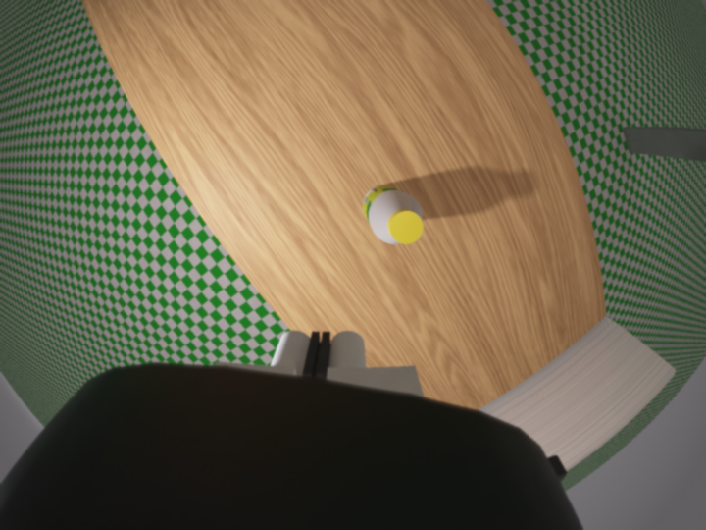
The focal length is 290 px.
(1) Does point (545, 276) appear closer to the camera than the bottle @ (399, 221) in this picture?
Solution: Nope.
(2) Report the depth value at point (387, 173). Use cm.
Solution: 39 cm.
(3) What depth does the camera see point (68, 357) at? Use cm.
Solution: 127 cm.
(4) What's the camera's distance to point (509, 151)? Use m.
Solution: 0.38 m.
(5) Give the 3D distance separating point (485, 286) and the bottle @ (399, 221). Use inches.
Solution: 11 in.
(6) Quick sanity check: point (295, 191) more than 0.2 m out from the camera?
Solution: Yep.
